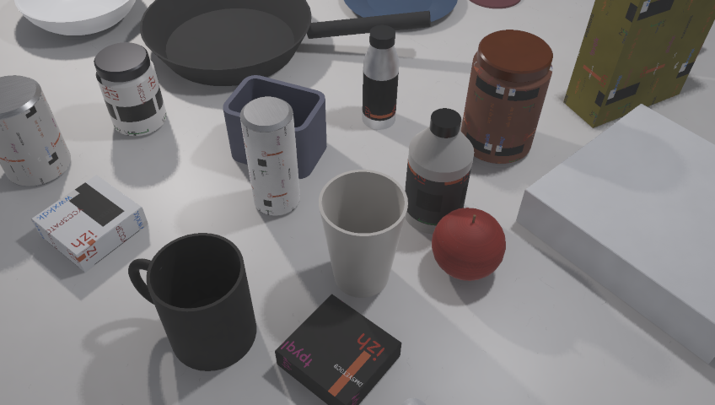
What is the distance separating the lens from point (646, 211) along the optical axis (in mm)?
675

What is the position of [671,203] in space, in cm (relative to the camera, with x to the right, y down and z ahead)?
(32.9, 0.1, 68.2)

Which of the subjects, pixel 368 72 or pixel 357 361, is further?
pixel 368 72

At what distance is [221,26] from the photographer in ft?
3.210

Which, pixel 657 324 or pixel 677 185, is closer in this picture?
pixel 657 324

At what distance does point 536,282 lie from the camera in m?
0.677

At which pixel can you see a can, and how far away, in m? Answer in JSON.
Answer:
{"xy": [29, 134], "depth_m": 0.708}

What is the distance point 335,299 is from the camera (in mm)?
629

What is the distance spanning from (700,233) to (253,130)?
1.506 feet

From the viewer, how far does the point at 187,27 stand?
976 millimetres

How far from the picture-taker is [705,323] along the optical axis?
1.948ft

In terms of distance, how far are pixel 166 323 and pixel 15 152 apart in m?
0.307

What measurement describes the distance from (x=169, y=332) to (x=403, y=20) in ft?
1.735

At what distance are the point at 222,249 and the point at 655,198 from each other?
0.450 metres

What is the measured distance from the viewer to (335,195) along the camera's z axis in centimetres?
62.6

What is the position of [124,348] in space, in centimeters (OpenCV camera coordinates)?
(-22.3, 14.0, 62.1)

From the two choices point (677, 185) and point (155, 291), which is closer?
point (155, 291)

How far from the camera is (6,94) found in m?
0.700
